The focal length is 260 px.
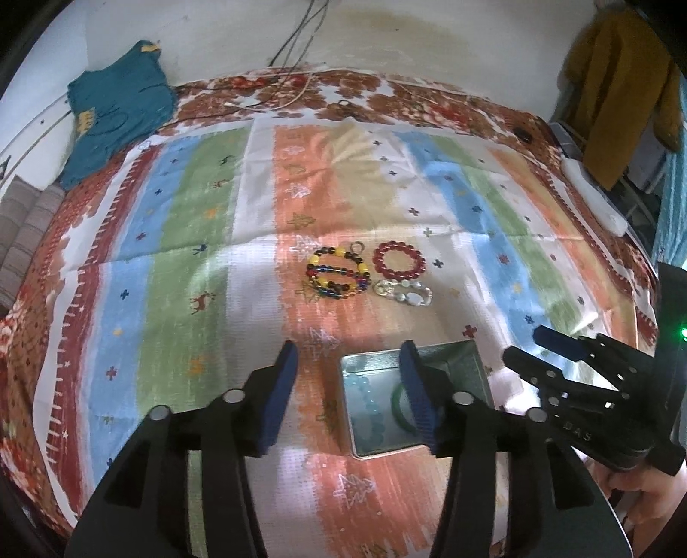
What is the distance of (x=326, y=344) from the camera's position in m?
0.29

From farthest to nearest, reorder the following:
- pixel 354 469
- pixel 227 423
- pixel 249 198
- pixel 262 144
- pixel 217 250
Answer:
pixel 262 144
pixel 249 198
pixel 217 250
pixel 354 469
pixel 227 423

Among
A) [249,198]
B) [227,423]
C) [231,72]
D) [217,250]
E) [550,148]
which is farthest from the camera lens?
[550,148]

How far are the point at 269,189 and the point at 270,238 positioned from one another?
12.0 centimetres

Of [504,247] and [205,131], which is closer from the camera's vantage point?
[504,247]

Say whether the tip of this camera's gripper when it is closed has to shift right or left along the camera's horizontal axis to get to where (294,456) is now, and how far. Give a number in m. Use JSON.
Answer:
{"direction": "left", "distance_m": 0.050}

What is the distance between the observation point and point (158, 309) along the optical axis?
0.884 feet

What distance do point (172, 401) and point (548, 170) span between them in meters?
1.23

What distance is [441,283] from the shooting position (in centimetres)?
35.9

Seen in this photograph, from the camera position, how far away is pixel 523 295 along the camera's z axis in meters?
0.38

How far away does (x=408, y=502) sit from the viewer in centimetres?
18.9

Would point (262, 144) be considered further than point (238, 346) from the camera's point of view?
Yes

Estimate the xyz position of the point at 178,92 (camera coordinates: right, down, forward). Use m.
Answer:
(-0.579, -0.649, 0.581)

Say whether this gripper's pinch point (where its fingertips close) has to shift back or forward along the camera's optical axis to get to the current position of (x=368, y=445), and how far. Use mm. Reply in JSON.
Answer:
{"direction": "forward", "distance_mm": 100}

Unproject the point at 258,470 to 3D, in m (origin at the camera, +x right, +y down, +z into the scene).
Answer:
(-0.085, 0.177, 0.193)

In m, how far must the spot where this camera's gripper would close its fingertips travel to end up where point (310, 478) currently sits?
0.17

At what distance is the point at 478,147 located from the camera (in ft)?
2.22

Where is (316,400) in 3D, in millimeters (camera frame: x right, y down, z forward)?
(-32, 119, 248)

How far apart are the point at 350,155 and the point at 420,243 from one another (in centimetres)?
25.6

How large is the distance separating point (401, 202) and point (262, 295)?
28.3cm

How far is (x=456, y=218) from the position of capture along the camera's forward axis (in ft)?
1.45

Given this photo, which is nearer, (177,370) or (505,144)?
(177,370)

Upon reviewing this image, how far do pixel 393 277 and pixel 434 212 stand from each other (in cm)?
17.3

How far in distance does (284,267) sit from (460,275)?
25.2 centimetres

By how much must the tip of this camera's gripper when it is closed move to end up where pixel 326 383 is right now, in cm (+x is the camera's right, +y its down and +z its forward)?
(-2.2, 7.0, 13.1)

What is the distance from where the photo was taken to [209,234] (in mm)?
342

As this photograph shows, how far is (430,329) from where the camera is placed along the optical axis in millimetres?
320
